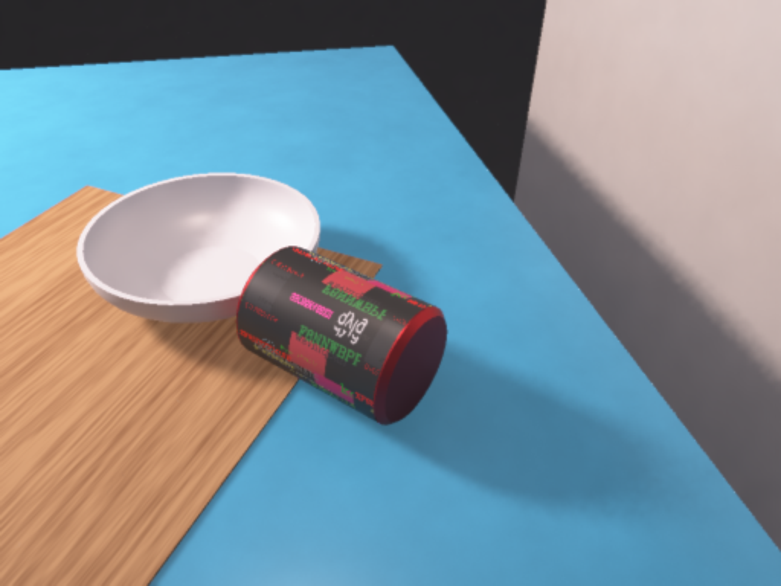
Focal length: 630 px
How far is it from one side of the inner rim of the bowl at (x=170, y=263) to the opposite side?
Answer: 161 millimetres
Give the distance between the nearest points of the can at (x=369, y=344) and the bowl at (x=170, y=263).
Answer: 4 millimetres
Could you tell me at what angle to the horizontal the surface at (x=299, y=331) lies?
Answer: 57 degrees
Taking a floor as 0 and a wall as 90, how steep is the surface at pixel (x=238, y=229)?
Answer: 25 degrees
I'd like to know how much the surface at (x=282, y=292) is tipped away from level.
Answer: 32 degrees
